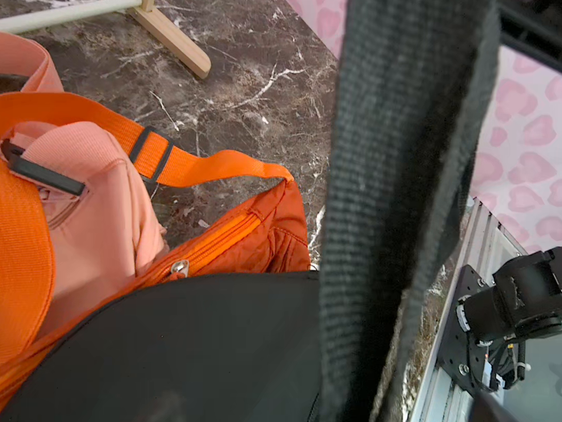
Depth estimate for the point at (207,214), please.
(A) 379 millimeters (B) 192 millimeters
A
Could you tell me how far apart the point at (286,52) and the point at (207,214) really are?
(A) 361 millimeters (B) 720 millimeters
A
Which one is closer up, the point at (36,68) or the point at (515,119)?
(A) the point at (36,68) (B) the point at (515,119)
A
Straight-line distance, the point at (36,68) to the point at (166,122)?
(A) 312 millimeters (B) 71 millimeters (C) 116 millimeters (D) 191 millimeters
C
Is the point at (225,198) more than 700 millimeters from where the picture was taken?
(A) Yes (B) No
B
